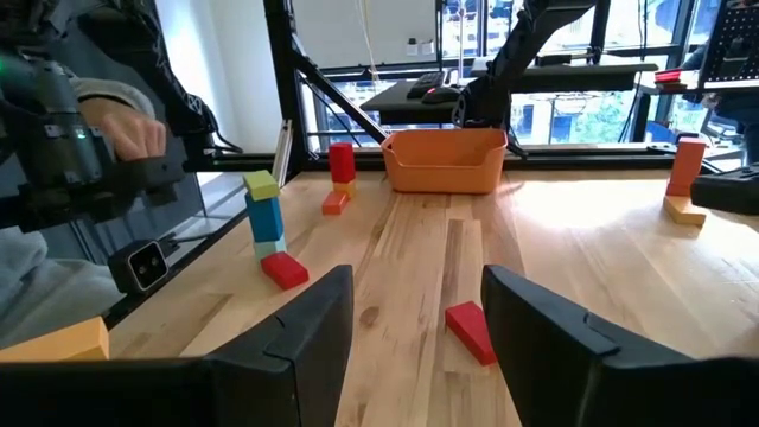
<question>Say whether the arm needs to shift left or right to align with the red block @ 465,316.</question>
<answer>right</answer>
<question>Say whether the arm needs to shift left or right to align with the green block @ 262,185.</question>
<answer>left</answer>
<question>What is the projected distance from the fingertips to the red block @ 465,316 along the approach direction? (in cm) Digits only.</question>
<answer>19.1</answer>
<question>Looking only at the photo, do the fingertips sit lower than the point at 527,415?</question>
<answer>no</answer>
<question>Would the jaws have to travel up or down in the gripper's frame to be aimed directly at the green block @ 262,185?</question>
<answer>down</answer>
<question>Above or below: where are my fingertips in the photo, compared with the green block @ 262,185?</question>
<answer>below</answer>
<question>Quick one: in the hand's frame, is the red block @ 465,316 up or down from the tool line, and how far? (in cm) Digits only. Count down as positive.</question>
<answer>14.7</answer>
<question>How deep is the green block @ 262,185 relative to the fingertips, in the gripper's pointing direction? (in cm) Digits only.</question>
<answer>30.6</answer>
